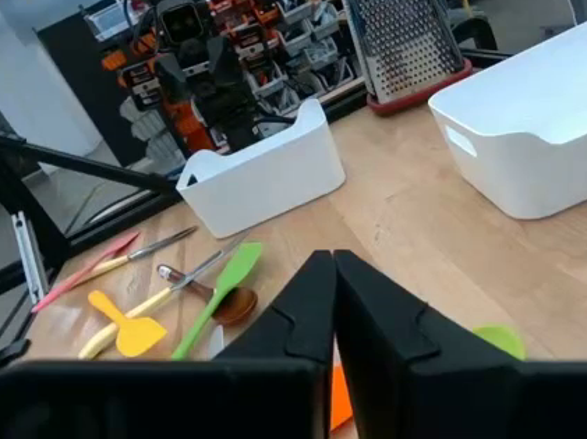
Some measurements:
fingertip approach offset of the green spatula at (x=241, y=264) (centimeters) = 29.8
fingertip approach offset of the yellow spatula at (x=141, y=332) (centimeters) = 24.4
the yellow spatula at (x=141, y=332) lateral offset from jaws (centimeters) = left: 14.1
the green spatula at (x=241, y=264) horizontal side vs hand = left
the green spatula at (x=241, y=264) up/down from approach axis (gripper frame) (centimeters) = down: 16.8
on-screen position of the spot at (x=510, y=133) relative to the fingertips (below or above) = above
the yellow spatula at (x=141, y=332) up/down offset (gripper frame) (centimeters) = down: 20.9
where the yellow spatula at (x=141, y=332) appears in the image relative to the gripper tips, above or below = below
